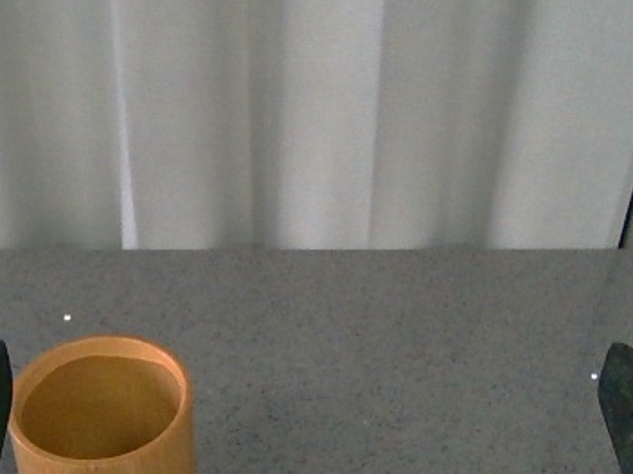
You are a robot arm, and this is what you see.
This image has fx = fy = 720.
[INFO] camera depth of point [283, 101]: 600 millimetres
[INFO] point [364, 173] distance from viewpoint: 620 millimetres
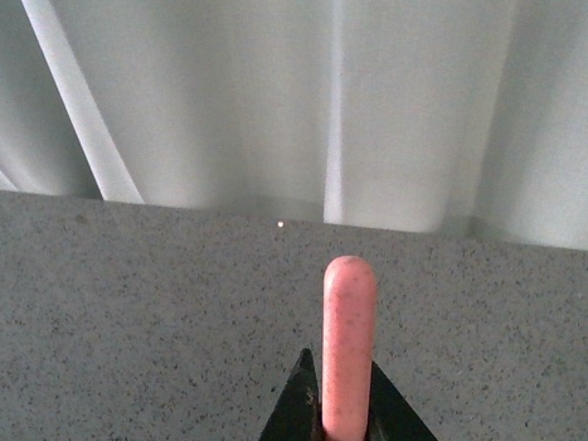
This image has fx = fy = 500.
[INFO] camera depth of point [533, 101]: 324 millimetres
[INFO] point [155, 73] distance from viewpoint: 344 millimetres
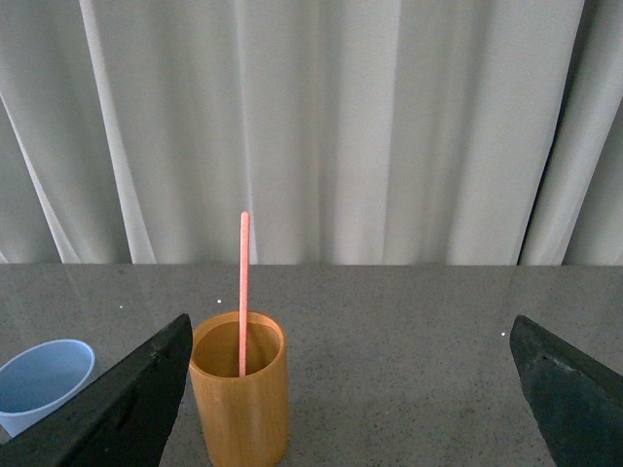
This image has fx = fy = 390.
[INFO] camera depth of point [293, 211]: 616 millimetres
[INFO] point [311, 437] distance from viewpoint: 385 millimetres
